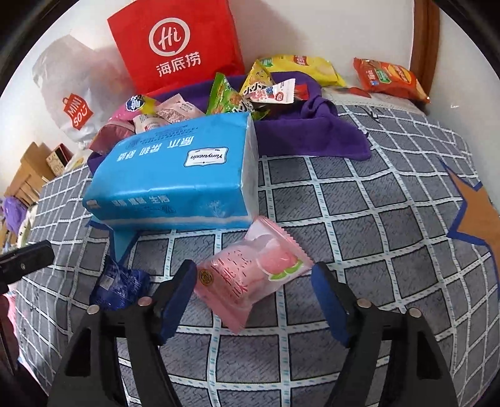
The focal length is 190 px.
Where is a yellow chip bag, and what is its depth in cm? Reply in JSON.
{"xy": [318, 68], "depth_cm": 28.3}
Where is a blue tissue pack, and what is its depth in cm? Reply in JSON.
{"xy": [190, 174], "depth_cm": 11.0}
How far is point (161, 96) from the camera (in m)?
0.311
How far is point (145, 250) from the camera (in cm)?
15.0
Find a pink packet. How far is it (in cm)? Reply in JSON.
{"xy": [254, 266], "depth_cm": 11.4}
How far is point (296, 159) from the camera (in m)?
0.184
